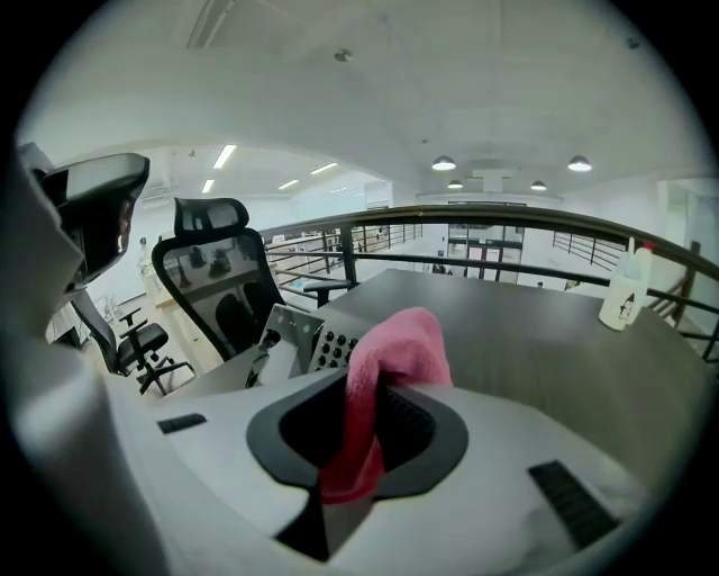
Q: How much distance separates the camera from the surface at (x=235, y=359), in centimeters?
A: 25.9 centimeters
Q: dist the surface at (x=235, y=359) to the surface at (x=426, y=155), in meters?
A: 5.991 meters
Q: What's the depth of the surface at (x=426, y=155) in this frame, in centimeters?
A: 418.7 centimeters
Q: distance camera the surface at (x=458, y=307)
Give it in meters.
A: 0.395 meters
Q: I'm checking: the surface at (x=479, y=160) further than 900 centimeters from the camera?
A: no
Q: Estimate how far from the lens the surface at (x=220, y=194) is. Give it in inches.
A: 173.1 inches
